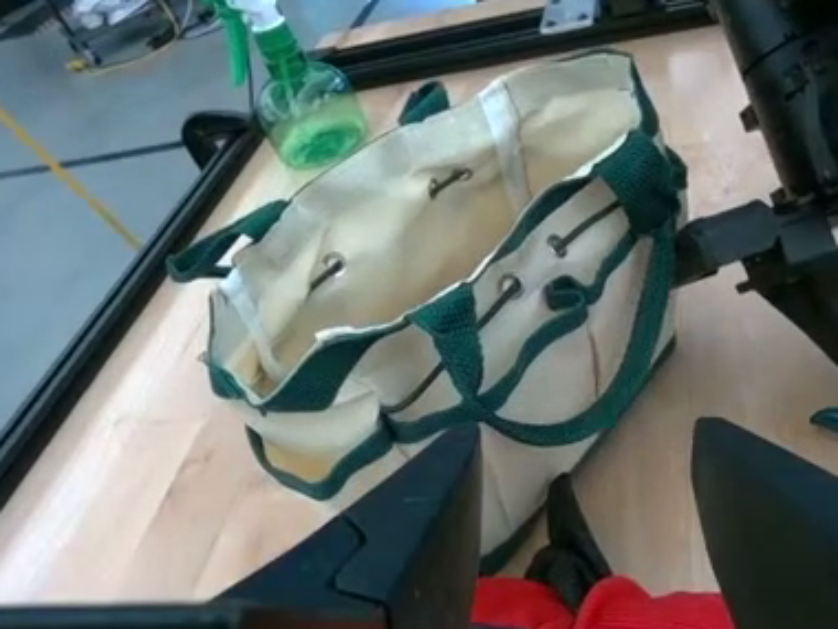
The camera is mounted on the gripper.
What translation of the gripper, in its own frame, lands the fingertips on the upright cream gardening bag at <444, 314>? 3.3 cm left; 2.0 cm down; 11.6 cm forward
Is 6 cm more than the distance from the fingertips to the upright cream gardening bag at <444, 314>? no
